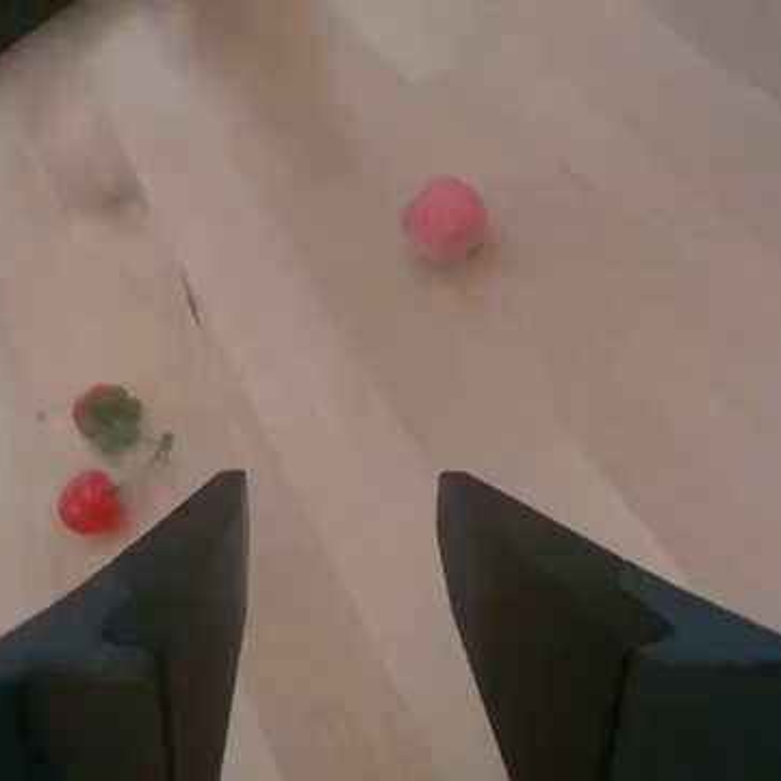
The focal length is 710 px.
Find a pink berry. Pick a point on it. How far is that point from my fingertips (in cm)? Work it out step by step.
Where the fingertips would meet: pixel (364, 513), depth ~ 10.9 cm
Pink berry: pixel (445, 215), depth ~ 27.0 cm
Forward = object depth - fingertip depth = 27.0 - 10.9 = 16.1 cm
Right of the fingertips ~ 4.7 cm
Down from the fingertips ~ -8.7 cm
Straight-line distance = sqrt(forward**2 + right**2 + down**2) = sqrt(16.1**2 + 4.7**2 + (-8.7)**2) = 18.9 cm
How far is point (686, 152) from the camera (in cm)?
27.4
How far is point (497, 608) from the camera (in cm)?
8.4
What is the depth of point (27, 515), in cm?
31.0
